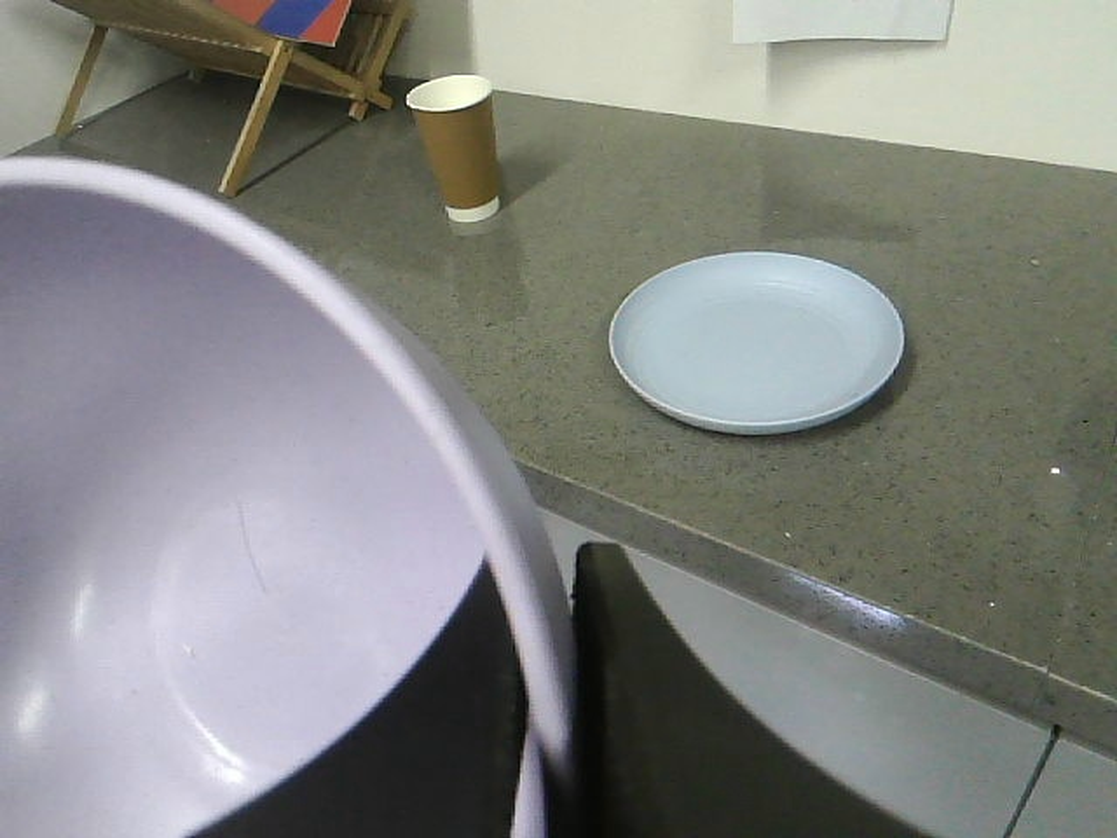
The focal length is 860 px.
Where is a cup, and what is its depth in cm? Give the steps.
Pixel: (451, 105)
Edges: (447, 77), (461, 220)
Apparent size = √((461 - 447)² + (220 - 77)²) = 144 px
Physical size ≈ 14.7 cm
Depth = focal length × physical size / apparent size = 860 × 14.7 / 144 = 87.8 cm
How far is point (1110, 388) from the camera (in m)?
0.623
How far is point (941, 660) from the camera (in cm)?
50.9
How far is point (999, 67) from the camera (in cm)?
85.6
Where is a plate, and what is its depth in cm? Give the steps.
Pixel: (730, 341)
Edges: (609, 343), (903, 343)
Apparent size = 903 - 609 = 294 px
Physical size ≈ 22.1 cm
Depth = focal length × physical size / apparent size = 860 × 22.1 / 294 = 64.6 cm
